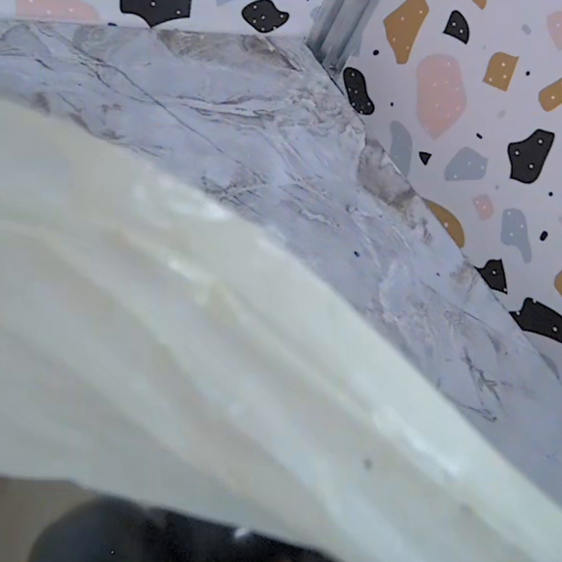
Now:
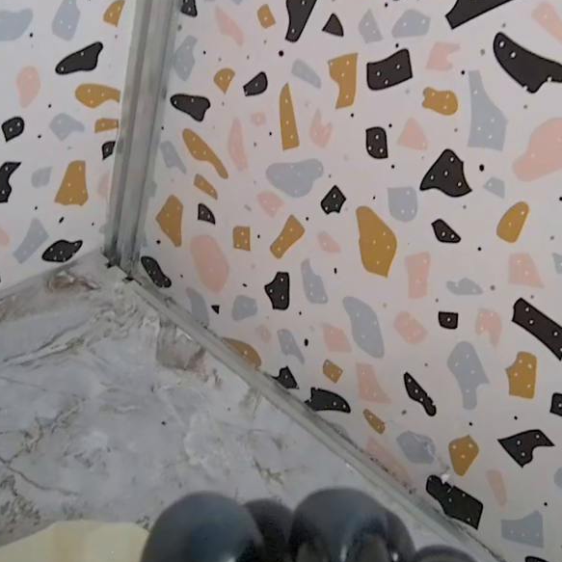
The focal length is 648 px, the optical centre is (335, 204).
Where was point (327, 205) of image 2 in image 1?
out of view
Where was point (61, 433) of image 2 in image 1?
[230, 208]
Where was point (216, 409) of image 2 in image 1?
[422, 267]
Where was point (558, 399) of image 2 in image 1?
out of view
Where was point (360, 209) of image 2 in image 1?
out of view
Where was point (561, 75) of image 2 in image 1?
out of view
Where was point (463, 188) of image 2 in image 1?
out of view
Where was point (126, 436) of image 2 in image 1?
[309, 248]
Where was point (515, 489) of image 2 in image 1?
out of view
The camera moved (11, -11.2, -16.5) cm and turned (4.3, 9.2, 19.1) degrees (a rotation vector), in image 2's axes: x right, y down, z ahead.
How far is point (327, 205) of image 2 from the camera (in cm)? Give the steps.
Same point in image 1: out of view, so can't triangulate
Estimated depth ~ 60.3 cm
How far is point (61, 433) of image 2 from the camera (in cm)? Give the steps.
Same point in image 1: (230, 208)
Lens distortion: small, but non-square pixels can throw off triangulation
Estimated depth ~ 51.0 cm
